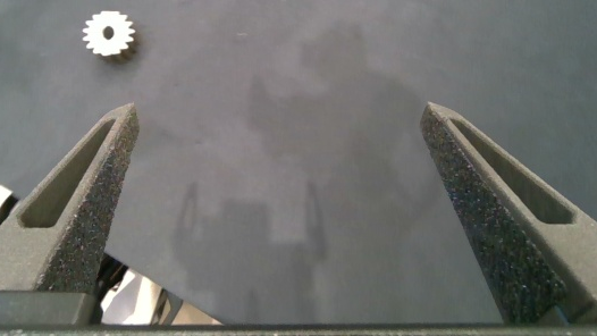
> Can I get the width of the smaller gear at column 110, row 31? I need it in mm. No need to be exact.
41mm
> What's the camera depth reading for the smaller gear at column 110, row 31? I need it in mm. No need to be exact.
331mm
